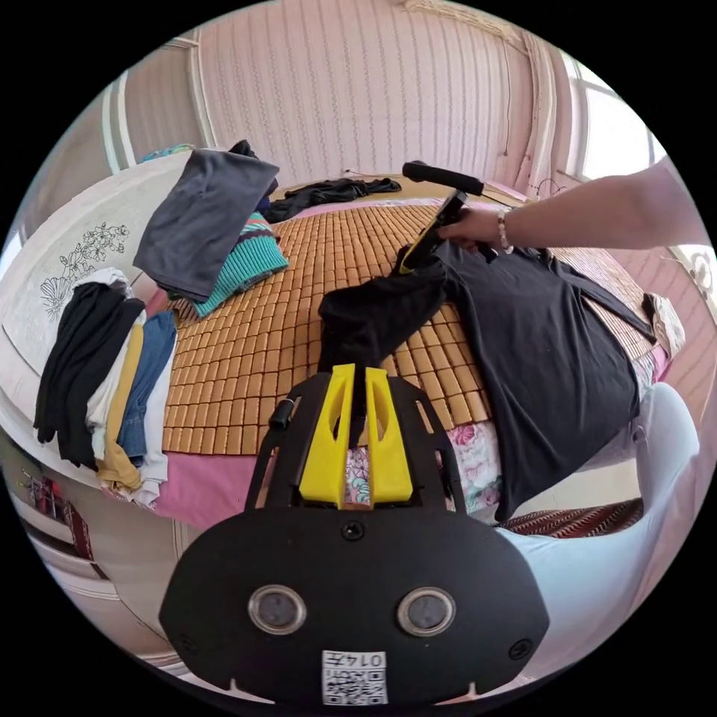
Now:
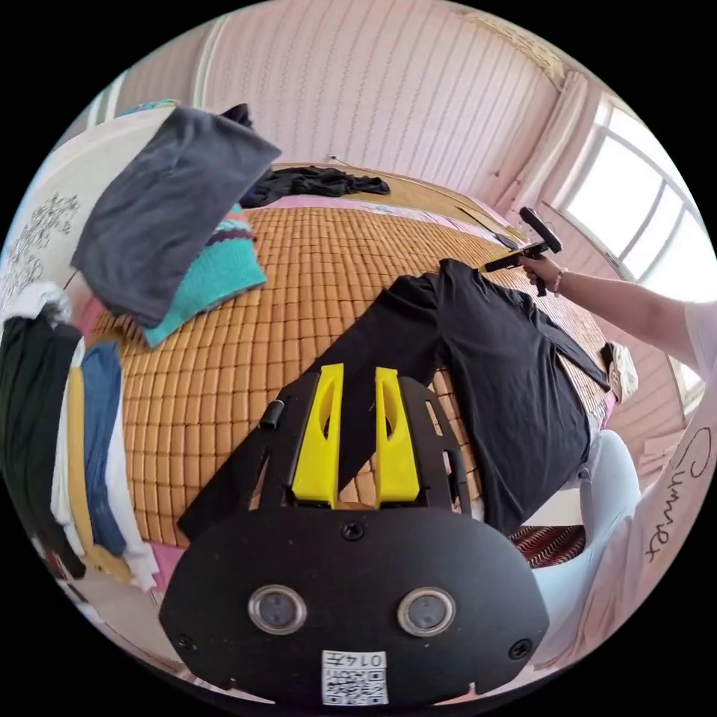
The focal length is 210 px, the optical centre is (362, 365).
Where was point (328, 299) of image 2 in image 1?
[337, 269]
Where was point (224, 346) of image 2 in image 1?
[255, 310]
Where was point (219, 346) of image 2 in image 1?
[252, 310]
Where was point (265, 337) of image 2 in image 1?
[286, 300]
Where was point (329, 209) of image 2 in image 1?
[343, 211]
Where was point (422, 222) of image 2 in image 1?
[430, 206]
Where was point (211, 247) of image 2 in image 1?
[242, 243]
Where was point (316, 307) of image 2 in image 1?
[327, 275]
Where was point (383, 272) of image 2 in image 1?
[387, 245]
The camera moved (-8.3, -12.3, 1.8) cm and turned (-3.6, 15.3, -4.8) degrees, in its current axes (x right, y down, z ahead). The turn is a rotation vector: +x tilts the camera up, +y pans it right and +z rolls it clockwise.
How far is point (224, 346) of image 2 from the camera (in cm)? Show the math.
Same point in image 1: (255, 310)
Lens distortion: too large to triangulate
Estimated depth ~ 28.5 cm
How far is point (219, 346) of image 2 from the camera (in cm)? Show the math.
Same point in image 1: (252, 310)
Lens distortion: too large to triangulate
Estimated depth ~ 28.4 cm
